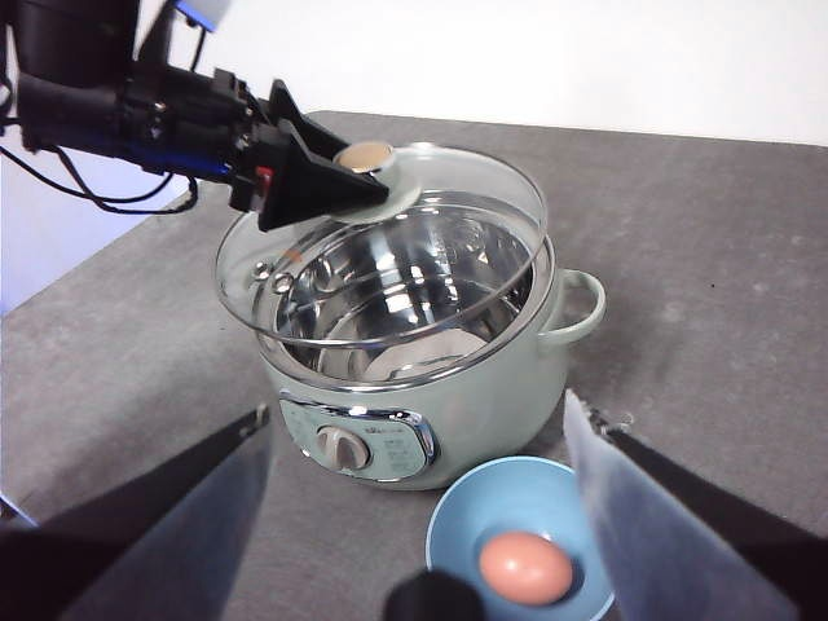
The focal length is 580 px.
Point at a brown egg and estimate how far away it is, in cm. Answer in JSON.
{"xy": [524, 568], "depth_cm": 36.0}
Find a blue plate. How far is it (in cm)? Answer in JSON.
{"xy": [527, 494], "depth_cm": 40.2}
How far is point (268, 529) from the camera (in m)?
0.454
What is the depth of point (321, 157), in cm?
37.3
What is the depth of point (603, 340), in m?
0.528
